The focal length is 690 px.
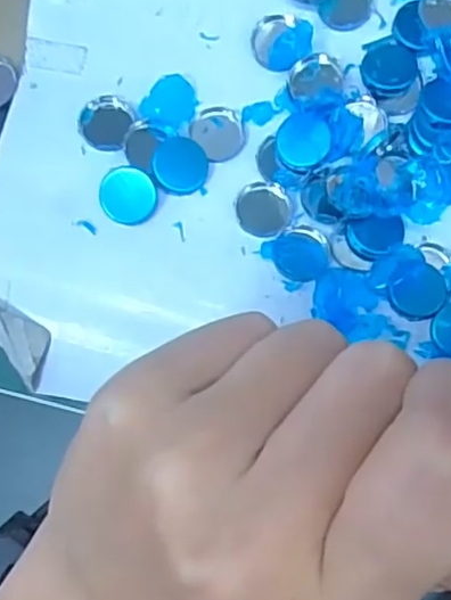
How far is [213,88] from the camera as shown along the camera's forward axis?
24.0 centimetres

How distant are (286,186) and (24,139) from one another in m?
0.089

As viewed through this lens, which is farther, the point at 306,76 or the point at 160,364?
the point at 306,76

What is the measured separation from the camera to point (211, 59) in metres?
0.241

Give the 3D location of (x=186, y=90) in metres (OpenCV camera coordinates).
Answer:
(-0.013, -0.071, 0.237)

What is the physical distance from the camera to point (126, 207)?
22.4cm

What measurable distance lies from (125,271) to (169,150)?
43 mm

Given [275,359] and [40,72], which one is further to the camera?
[40,72]

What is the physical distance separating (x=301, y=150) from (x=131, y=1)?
8.0cm

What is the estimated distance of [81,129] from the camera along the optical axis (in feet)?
0.767

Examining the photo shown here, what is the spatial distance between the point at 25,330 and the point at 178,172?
7.2 centimetres

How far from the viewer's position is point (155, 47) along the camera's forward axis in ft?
0.796

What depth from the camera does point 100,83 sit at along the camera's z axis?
0.788ft

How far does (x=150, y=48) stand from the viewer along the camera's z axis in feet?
0.795

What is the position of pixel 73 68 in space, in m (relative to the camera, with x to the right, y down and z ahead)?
(-0.052, -0.079, 0.242)

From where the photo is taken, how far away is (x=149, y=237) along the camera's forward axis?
226 millimetres

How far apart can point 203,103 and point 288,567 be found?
0.568 ft

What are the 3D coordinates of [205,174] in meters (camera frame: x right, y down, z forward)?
(-0.007, -0.042, 0.232)

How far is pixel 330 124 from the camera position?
22.8 centimetres

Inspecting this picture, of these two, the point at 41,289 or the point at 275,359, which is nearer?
the point at 275,359

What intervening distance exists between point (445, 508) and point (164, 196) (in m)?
0.158
